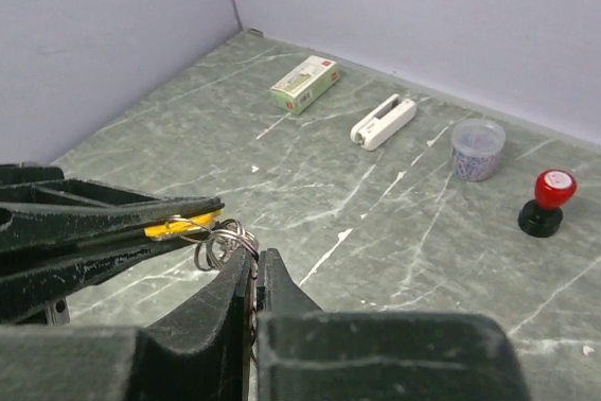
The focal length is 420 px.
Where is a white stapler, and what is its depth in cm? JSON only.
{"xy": [392, 112], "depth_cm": 59.5}
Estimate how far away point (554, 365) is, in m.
0.380
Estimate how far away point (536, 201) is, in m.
0.446
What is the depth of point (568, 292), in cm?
41.8
